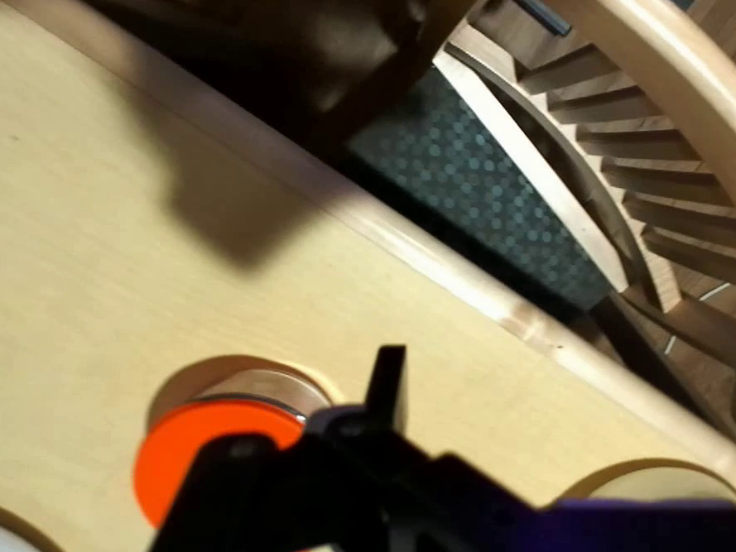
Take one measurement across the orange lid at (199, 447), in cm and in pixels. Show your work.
Actual size ≈ 11.9 cm
Edge pixels: (134, 487), (269, 405)
Size in pixels = sqrt((269 - 134)^2 + (487 - 405)^2) = 158 px
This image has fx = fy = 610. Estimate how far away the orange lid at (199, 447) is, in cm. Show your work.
Distance = focal length * actual size / size in pixels = 610 * 11.9 / 158 = 45.9 cm
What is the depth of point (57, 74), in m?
0.433
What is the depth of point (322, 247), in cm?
48.1
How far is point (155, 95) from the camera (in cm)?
43.8
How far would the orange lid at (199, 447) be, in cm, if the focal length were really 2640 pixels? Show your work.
Distance = focal length * actual size / size in pixels = 2640 * 11.9 / 158 = 198.8 cm
